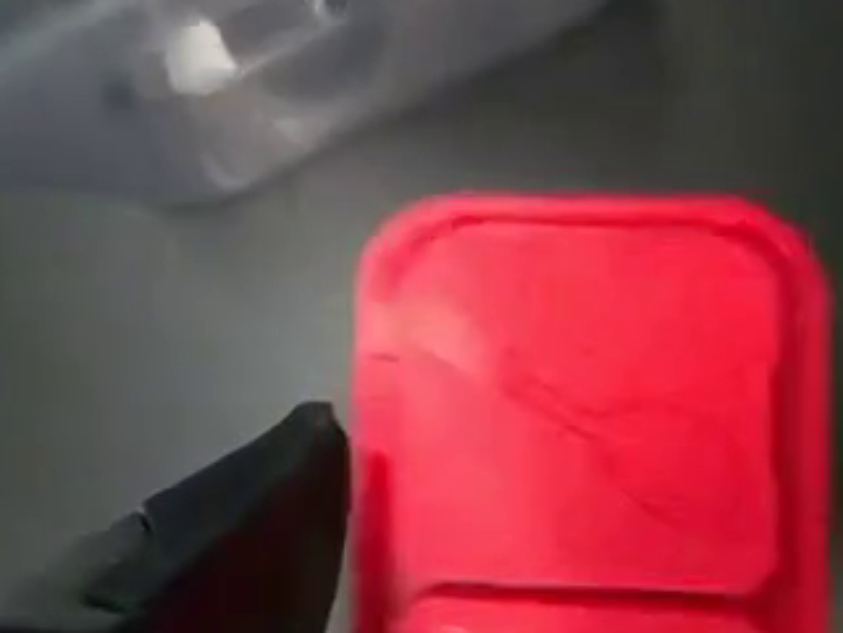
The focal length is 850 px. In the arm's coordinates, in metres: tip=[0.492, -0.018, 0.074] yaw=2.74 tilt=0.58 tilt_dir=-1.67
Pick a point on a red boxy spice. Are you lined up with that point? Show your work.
Red boxy spice: at (579, 474)
Going straight down, the gripper lands at: (601, 444)
Gap right in the picture: about 0.000 m
Gap up in the picture: about -0.003 m
Picture right, in the arm's axes = (cos(yaw), sin(yaw)) = (cos(2.74), sin(2.74)) = (-0.920, 0.391)
Picture up, in the arm's axes = (-sin(yaw), cos(yaw)) = (-0.391, -0.920)
Move = gap right * picture right + gap up * picture up = 0.000 * (-0.920, 0.391) + (-0.003) * (-0.391, -0.920) = (0.001, 0.003) m
Goal = tip + move = (0.492, -0.018) + (0.001, 0.003) = (0.493, -0.015) m
Length of the move = sqrt(0.001^2 + 0.003^2) = 0.003 m
Lined up (within 0.02 m)? 0.003 < 0.02, so yes
